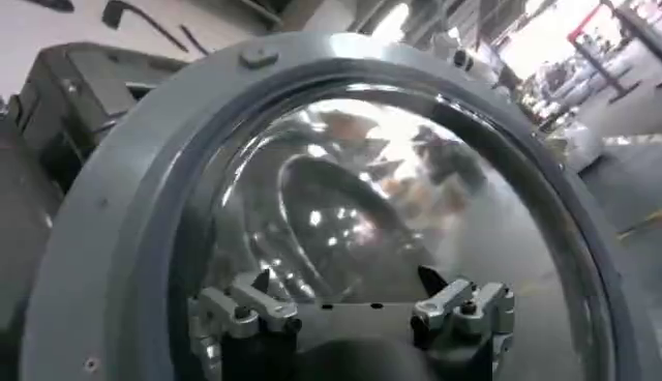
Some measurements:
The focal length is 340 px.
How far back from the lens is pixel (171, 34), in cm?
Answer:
Depth: 226.4 cm.
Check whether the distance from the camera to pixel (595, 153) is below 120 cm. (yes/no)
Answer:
no
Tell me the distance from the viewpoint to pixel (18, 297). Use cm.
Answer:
Looks like 22.6 cm.
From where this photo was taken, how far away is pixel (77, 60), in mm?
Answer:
It's 389 mm away.
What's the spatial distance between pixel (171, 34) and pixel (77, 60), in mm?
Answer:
About 2211 mm, straight-line.
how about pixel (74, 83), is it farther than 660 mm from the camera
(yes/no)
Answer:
no
